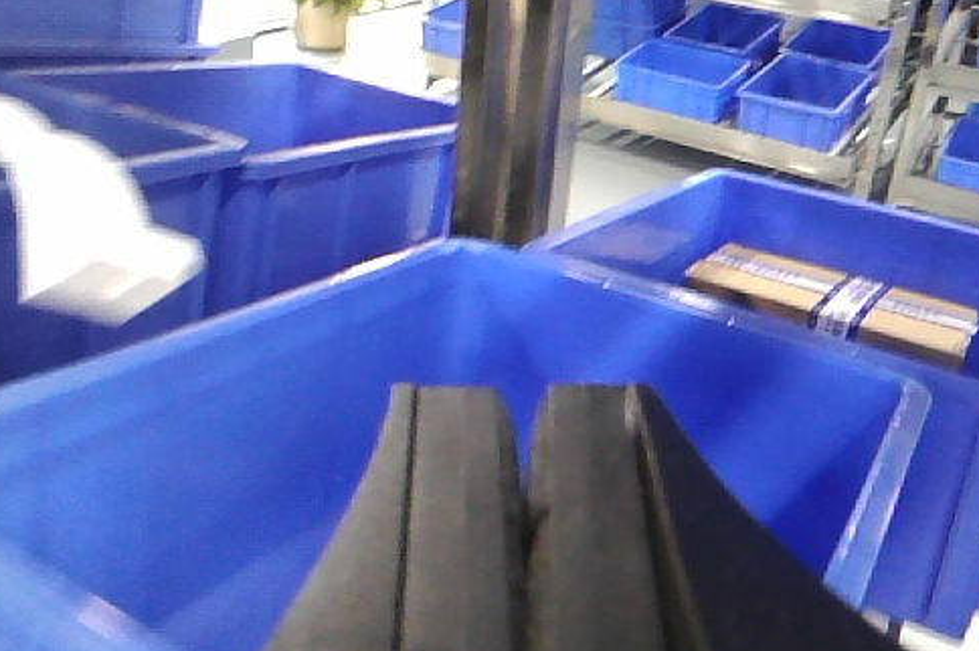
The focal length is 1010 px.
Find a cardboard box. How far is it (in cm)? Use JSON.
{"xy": [826, 300], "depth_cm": 95.1}
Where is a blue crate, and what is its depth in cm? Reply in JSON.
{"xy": [102, 532], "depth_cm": 45.7}
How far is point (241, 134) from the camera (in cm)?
124.2
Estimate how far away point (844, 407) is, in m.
0.590
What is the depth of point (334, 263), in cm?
93.5
